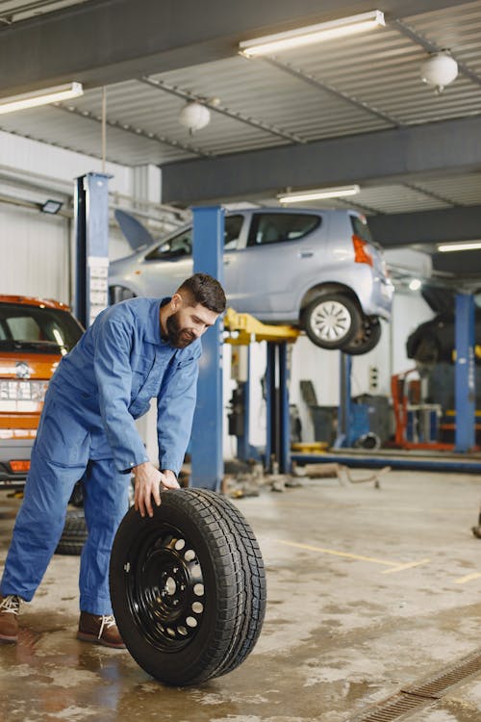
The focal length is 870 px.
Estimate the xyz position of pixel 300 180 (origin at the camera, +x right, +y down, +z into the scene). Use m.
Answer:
(0.78, -2.34, 11.30)

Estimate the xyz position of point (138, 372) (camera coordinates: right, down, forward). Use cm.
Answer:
(-40, 4, 337)

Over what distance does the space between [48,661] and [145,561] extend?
56 centimetres

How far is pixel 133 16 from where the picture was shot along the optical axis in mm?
6574

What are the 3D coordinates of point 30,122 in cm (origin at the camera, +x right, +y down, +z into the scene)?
(-262, -297, 1084)

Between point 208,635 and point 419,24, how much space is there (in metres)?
6.49

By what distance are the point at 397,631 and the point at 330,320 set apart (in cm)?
572

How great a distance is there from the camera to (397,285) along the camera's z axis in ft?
65.6

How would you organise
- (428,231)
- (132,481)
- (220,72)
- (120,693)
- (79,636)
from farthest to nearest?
(428,231)
(220,72)
(132,481)
(79,636)
(120,693)

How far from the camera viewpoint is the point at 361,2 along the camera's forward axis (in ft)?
18.5

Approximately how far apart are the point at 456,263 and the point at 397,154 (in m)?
6.72

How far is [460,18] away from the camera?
304 inches

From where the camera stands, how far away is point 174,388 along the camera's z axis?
3.47 metres

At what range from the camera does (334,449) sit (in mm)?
13898

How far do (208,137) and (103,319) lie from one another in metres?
8.61

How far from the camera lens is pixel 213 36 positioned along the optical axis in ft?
20.3

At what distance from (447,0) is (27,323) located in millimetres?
3543

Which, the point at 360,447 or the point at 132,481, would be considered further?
the point at 360,447

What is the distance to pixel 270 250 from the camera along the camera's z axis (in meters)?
9.49

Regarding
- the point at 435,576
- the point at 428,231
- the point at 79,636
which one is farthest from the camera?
the point at 428,231

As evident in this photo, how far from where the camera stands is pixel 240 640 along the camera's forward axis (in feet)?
9.84

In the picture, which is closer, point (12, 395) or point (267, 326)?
point (12, 395)

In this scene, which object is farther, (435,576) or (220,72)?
(220,72)
